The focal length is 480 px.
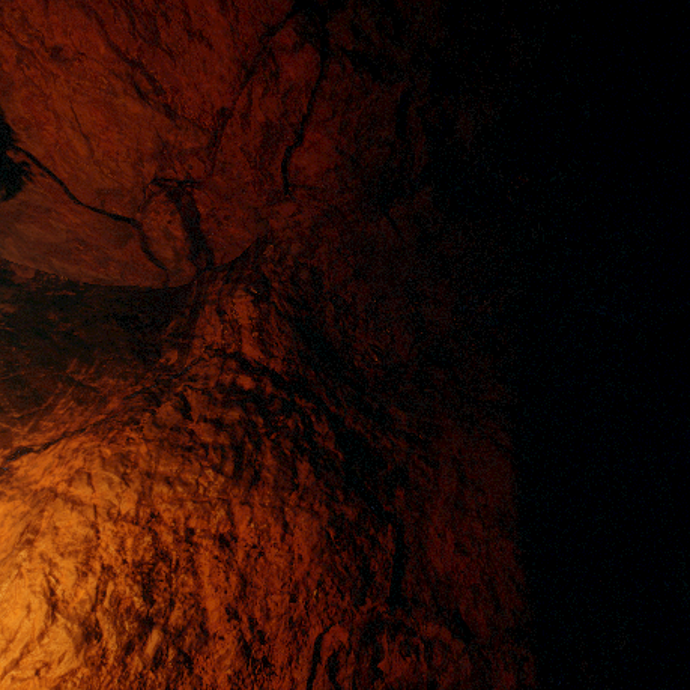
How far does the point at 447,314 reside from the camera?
3.93 m

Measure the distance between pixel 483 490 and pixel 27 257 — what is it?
190 inches

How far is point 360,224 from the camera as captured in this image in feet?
12.5

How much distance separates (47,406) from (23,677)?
83.8 inches

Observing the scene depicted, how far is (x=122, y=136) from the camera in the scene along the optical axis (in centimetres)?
360

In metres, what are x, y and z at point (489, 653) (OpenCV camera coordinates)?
(0.89, 1.89, 2.91)

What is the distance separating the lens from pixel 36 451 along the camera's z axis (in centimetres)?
391

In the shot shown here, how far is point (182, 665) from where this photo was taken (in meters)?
2.88

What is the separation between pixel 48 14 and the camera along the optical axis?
3081 mm

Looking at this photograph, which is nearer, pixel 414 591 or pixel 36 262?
pixel 414 591

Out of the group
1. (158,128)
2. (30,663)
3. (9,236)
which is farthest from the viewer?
(9,236)

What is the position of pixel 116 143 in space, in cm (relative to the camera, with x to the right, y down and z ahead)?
(-168, -150, 366)

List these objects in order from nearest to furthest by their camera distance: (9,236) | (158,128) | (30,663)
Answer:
1. (30,663)
2. (158,128)
3. (9,236)

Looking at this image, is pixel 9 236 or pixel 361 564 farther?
pixel 9 236

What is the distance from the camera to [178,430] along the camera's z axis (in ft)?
12.2

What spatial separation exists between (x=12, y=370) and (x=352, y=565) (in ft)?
11.5

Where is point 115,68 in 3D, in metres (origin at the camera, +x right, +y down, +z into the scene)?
(-1.49, -1.81, 3.22)

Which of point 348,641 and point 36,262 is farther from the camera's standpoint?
point 36,262

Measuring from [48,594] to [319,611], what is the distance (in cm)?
162

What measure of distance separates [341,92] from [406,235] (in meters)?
1.20

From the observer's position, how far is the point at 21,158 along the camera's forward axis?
158 inches

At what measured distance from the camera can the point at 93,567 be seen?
3092 millimetres

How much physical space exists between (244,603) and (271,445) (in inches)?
40.8
